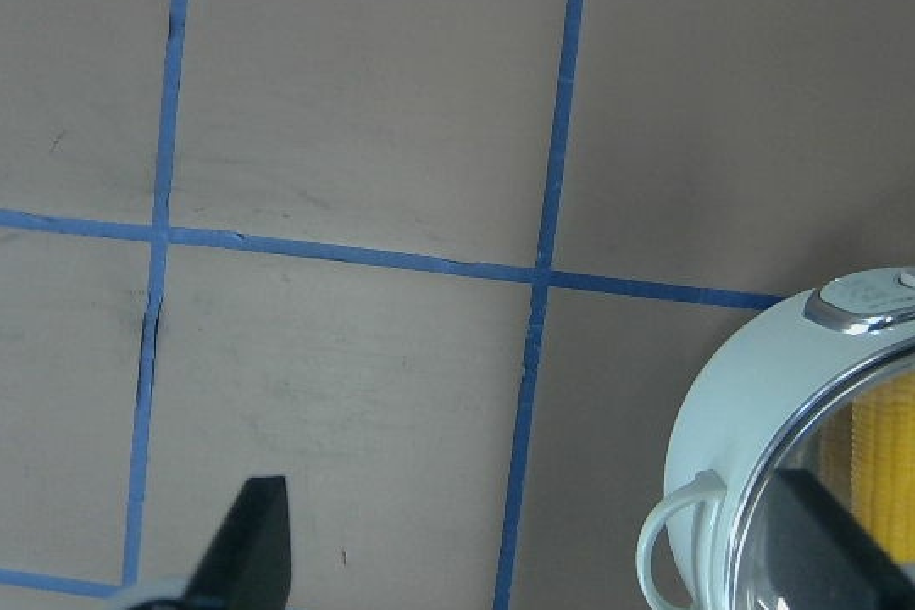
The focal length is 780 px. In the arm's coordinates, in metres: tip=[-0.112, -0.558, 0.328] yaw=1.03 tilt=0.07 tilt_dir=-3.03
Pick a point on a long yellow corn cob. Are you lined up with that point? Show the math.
Long yellow corn cob: at (905, 422)
Where the gripper would land: (503, 276)
Error right in the image ≈ 0.197 m
Error up in the image ≈ -0.061 m
Image right, in the arm's axes = (cos(yaw), sin(yaw)) = (cos(1.03), sin(1.03)) = (0.515, 0.857)
Image up, in the arm's axes = (-sin(yaw), cos(yaw)) = (-0.857, 0.515)
Move = error right × image right + error up × image up = 0.197 × (0.515, 0.857) + (-0.061) × (-0.857, 0.515) = (0.154, 0.137) m
Target = tip + move = (-0.112, -0.558) + (0.154, 0.137) = (0.042, -0.421) m
Length of the move = √(0.154² + 0.137²) = 0.206 m
Lined up (within 0.02 m)? 0.206 ≥ 0.02, so no
